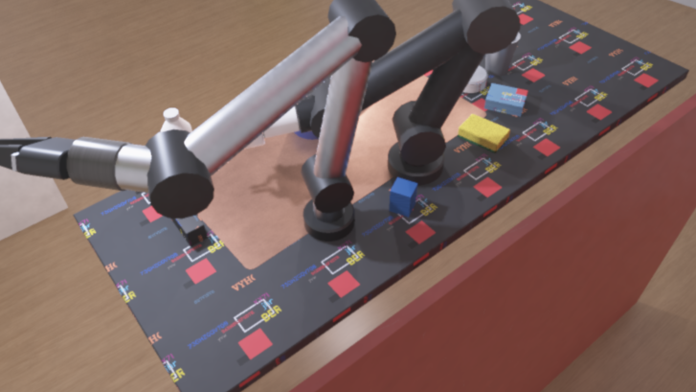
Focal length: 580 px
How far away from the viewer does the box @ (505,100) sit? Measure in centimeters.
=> Roughly 139 cm.
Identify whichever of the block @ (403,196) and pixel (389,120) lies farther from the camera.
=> Pixel (389,120).
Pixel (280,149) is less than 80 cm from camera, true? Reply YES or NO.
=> NO.
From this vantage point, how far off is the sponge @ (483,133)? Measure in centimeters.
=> Roughly 131 cm.
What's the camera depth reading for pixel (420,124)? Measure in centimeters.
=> Roughly 115 cm.
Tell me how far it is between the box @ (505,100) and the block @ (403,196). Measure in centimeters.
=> Roughly 42 cm.
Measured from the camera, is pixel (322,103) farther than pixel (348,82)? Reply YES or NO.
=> YES.
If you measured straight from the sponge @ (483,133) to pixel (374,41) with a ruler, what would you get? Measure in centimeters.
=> Roughly 54 cm.
